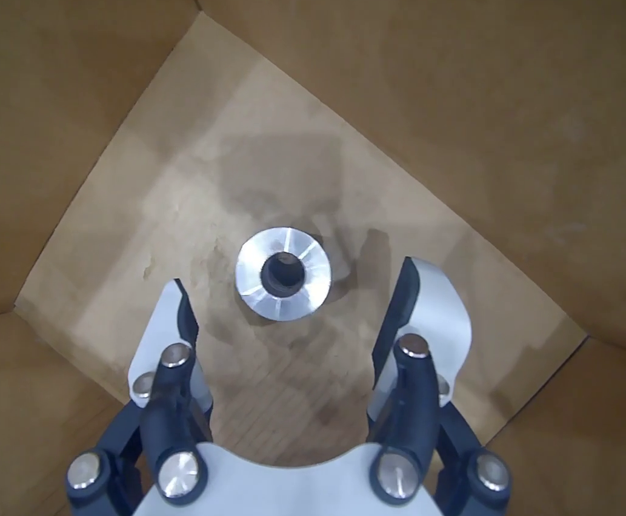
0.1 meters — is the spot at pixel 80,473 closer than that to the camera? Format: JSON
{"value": true}

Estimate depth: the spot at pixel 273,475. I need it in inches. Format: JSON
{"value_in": 2.3}

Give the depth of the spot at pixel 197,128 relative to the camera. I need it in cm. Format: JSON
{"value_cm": 15.8}

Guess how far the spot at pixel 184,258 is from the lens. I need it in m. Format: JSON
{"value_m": 0.166}

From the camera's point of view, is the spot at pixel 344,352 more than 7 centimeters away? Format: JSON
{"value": true}

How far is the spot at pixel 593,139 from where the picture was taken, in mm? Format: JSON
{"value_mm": 63}

